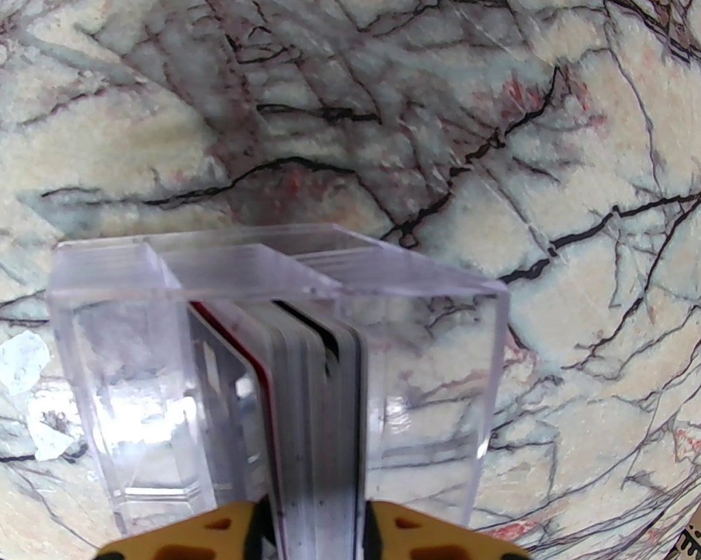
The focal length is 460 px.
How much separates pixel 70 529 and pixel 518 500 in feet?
0.73

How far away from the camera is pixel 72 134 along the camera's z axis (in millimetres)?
118

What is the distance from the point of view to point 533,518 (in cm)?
21.6

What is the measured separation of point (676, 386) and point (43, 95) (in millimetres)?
340

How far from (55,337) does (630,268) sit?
0.774ft

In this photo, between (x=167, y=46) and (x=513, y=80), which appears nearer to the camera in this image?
(x=167, y=46)

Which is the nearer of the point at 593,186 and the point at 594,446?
the point at 593,186

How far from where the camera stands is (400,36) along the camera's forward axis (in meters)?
0.13

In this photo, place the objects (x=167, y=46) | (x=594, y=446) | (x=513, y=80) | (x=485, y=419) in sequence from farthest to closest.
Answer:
(x=594, y=446) > (x=485, y=419) > (x=513, y=80) > (x=167, y=46)

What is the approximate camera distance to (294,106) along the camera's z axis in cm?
13.2

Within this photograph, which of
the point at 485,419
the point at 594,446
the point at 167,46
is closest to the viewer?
the point at 167,46

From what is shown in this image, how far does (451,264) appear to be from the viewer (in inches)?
6.21

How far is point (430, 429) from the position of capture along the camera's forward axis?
0.18 meters

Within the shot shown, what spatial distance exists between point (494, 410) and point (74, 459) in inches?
6.88

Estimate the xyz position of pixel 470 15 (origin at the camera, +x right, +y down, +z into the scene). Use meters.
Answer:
(0.043, -0.090, 0.134)

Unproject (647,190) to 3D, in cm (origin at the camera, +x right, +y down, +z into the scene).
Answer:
(13.7, -3.9, 17.2)

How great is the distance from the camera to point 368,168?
0.466ft

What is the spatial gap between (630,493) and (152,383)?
0.30m

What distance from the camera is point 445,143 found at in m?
0.14

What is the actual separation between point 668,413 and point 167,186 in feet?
0.98

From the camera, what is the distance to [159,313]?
134 millimetres

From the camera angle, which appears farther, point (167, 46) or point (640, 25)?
point (640, 25)

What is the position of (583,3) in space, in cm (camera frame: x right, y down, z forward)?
(9.8, -11.1, 14.1)
